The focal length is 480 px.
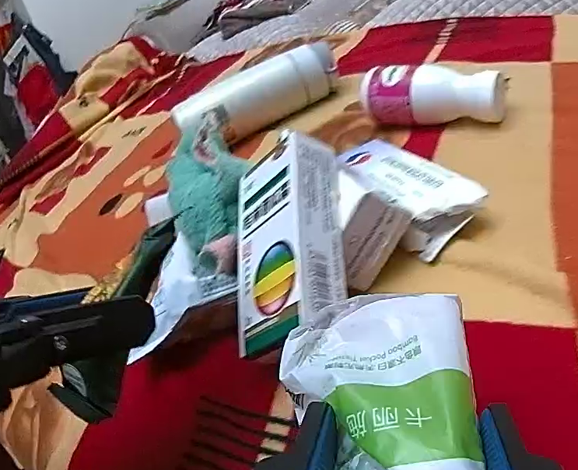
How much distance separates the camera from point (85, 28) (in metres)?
1.729

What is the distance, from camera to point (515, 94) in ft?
1.192

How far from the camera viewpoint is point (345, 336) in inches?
4.85

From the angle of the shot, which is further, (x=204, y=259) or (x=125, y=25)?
(x=125, y=25)

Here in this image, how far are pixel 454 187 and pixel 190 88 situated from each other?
2.060 ft

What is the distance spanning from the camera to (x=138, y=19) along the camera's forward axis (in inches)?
71.24

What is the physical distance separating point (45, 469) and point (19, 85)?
1.877 metres

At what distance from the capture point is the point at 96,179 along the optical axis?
61.5cm

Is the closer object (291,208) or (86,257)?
(291,208)

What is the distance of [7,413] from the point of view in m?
0.310

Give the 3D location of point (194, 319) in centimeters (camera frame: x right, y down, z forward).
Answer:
(-5.2, 4.4, 25.5)

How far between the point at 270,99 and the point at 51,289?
0.277 m

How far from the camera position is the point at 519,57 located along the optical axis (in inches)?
16.63

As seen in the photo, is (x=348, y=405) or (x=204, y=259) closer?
(x=348, y=405)

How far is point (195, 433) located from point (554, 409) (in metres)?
0.167

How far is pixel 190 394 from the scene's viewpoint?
0.244 m

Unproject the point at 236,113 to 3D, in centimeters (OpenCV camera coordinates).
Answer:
(-5.4, -11.8, 45.8)

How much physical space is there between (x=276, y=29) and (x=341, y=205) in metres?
1.351

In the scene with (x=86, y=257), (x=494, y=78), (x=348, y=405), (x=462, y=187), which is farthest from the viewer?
(x=86, y=257)

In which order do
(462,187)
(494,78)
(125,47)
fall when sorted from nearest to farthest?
(462,187) < (494,78) < (125,47)

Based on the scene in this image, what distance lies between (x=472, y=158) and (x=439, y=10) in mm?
984

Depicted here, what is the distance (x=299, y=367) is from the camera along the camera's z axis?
0.124m

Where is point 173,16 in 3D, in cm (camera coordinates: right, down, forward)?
(-51.1, -89.0, 179.6)
